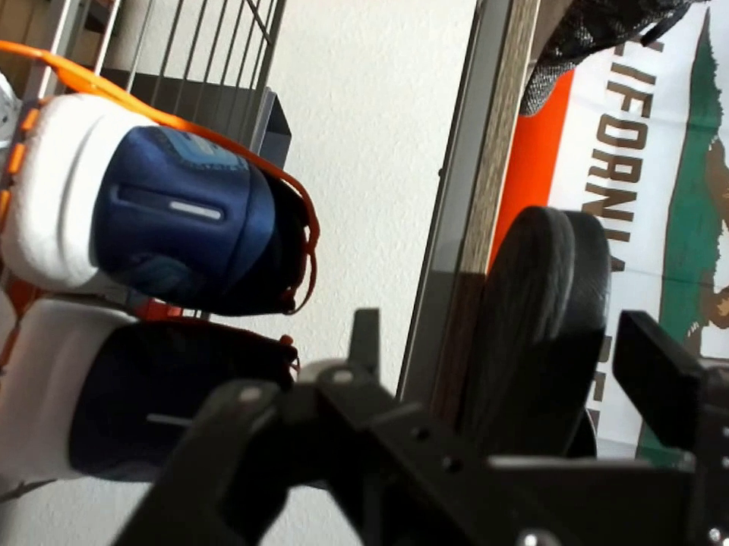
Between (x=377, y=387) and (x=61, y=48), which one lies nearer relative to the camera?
(x=377, y=387)

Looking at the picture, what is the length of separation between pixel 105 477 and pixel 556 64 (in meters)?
0.388

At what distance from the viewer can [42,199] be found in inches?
9.13

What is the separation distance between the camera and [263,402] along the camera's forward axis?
0.363 ft

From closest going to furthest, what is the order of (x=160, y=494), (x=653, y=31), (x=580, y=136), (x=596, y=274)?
(x=160, y=494) < (x=596, y=274) < (x=653, y=31) < (x=580, y=136)

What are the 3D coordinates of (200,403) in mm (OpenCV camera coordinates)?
(-76, 60, 262)

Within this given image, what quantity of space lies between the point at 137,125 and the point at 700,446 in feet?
0.816

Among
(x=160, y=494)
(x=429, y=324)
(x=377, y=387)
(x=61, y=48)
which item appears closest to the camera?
(x=160, y=494)

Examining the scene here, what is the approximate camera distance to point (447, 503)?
77 millimetres

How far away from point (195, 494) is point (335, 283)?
0.837 metres

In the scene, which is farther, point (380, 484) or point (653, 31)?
point (653, 31)

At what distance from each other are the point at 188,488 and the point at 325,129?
2.997 ft

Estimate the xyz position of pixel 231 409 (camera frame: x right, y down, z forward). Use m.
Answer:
(-0.025, 0.026, 0.109)

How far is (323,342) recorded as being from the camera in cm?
91.6

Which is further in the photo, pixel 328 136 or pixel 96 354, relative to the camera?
pixel 328 136

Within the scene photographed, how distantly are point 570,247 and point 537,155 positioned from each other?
0.766 m

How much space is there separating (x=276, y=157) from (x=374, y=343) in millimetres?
823

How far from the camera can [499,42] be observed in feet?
0.825

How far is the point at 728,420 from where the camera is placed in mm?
94

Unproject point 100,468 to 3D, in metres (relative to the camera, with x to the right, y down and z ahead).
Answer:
(-0.120, 0.089, 0.261)

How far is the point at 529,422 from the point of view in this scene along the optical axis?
18.3cm

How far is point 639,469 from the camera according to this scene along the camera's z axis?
93 mm

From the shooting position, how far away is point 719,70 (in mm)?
912
